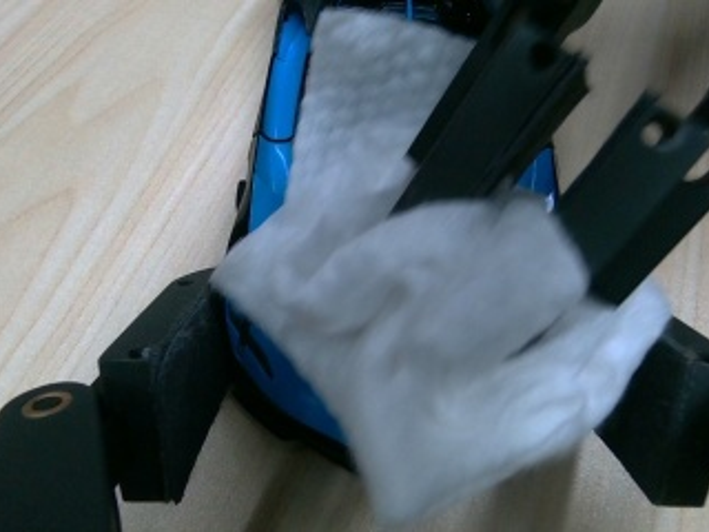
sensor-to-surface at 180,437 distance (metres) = 0.07
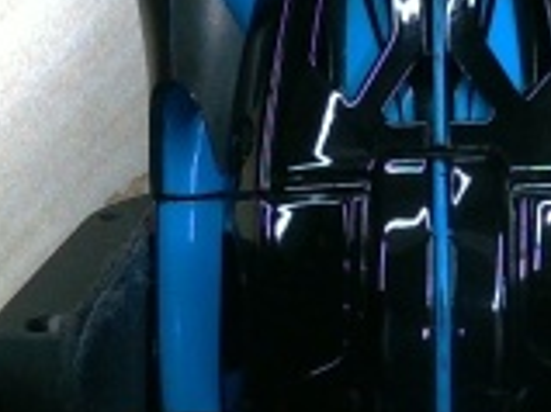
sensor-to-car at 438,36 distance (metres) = 0.07
